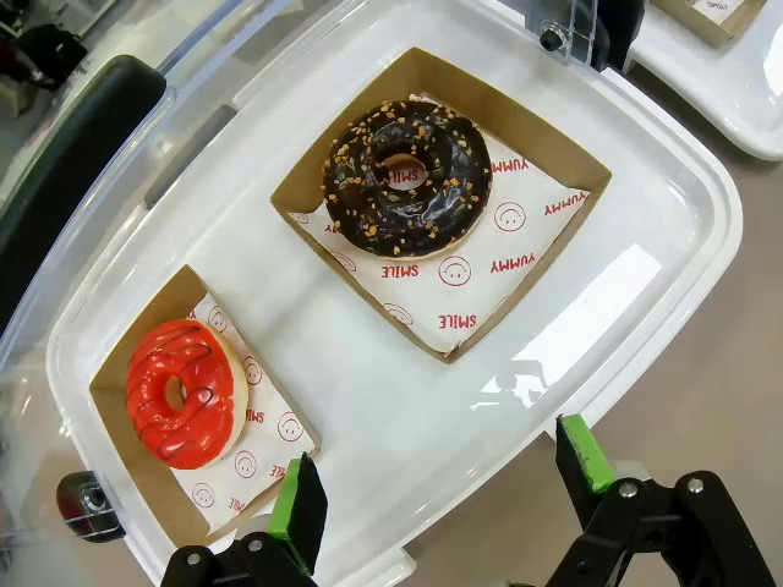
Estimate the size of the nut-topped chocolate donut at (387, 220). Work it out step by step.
Real span ≈ 8.9 cm
Edge pixels: (324, 179), (491, 179)
Span in pixels = 491 - 324 = 167 px
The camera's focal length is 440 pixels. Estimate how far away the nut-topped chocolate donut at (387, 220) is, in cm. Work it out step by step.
Distance from the camera = focal length · real span / span in pixels = 440 · 8.9 / 167 = 23.4 cm
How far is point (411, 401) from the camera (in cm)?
24.0
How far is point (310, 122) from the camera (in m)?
0.277
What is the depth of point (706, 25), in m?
0.200
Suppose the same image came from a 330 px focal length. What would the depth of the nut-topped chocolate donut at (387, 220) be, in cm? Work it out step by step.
Distance from the camera = focal length · real span / span in pixels = 330 · 8.9 / 167 = 17.6 cm
